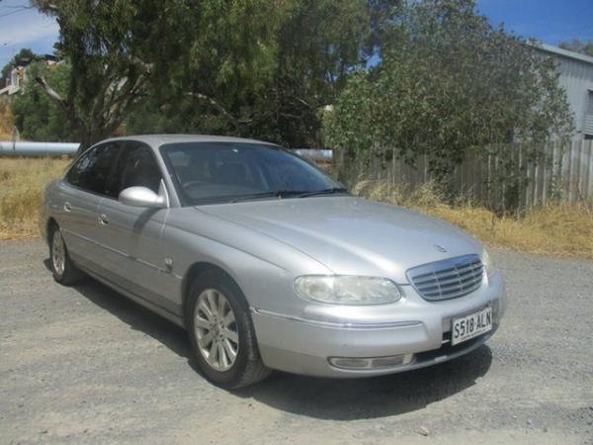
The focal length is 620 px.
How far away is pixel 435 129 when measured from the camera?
1123 centimetres

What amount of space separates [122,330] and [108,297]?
1.04 meters

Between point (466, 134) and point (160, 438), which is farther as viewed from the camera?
point (466, 134)

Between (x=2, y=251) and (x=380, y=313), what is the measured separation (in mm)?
6299

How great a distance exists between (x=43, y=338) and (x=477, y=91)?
854 cm

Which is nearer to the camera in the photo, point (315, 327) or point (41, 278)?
point (315, 327)

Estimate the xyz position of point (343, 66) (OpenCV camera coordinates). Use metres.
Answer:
(1.67, -5.53, 21.97)

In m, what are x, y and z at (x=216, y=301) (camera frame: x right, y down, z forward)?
(-0.49, 0.48, 3.78)

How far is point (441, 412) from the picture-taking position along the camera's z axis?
11.5 feet

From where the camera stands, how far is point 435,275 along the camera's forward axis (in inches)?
138

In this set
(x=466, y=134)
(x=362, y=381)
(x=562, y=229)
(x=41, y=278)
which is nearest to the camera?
(x=362, y=381)

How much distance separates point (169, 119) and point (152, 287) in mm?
18344

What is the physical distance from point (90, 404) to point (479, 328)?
2331 millimetres

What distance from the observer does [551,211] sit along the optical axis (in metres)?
9.78

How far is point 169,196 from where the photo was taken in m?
4.38

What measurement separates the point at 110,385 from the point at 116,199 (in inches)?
65.9

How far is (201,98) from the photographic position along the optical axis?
53.2 feet

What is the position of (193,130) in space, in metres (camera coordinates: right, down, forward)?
(-3.73, -3.33, 22.33)

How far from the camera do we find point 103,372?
4.07 m

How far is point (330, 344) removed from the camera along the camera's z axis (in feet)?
10.6

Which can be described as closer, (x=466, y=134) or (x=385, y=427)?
(x=385, y=427)

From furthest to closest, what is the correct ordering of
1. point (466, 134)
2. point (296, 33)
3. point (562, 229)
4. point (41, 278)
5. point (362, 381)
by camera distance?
point (296, 33) > point (466, 134) > point (562, 229) > point (41, 278) > point (362, 381)

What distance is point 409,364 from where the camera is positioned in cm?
337
